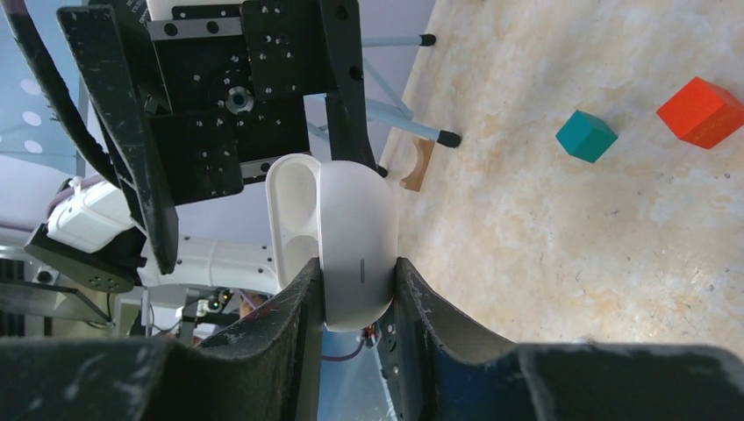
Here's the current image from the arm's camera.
Turning the picture a quarter turn clockwise, is the teal cube at (584, 136) then above or below the red cube at (701, 114)?
[A] below
[B] above
[B] above

Seen from the camera, does reaching the red cube at (701, 114) from its right put the hand between the teal cube at (584, 136) and the red cube at (701, 114)?
[A] yes
[B] no
[B] no

